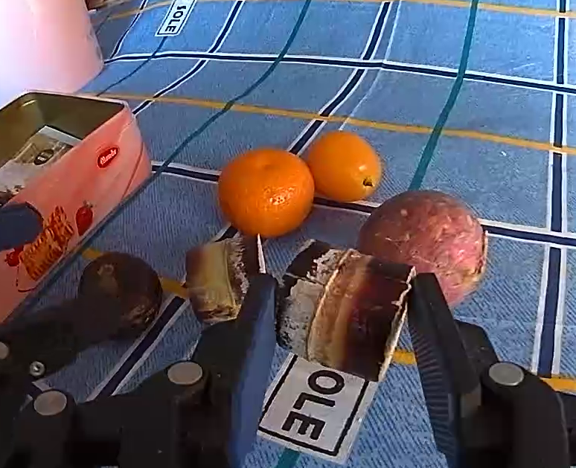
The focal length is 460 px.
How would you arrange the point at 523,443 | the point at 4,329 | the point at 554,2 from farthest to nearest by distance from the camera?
the point at 554,2
the point at 4,329
the point at 523,443

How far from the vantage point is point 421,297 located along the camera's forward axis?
106 mm

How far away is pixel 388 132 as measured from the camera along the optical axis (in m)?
0.279

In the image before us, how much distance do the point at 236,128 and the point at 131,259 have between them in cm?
14.3

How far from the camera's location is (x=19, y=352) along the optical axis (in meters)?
0.110

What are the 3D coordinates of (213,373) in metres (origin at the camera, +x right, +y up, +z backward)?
(-0.015, -0.027, -0.085)

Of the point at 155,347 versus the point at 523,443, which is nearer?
the point at 523,443

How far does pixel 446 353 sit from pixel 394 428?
2.96 inches

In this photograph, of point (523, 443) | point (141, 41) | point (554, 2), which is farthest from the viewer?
point (141, 41)

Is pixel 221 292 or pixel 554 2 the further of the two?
pixel 554 2

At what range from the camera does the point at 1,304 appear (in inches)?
8.13

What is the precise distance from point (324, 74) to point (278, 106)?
56 millimetres

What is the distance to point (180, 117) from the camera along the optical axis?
333 millimetres

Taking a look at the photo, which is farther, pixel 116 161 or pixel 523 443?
pixel 116 161

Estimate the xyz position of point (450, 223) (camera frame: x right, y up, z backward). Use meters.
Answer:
(0.057, 0.003, -0.154)

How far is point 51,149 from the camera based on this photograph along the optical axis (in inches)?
12.87

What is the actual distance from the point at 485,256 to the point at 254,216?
104mm

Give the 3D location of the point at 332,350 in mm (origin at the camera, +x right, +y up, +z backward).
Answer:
(11, -30, -113)

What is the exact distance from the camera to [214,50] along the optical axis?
0.411m

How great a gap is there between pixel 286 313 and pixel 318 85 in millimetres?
263

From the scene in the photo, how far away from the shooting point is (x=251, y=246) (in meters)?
0.181

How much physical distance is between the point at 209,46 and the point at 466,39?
24.2cm

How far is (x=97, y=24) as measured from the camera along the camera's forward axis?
0.529 metres
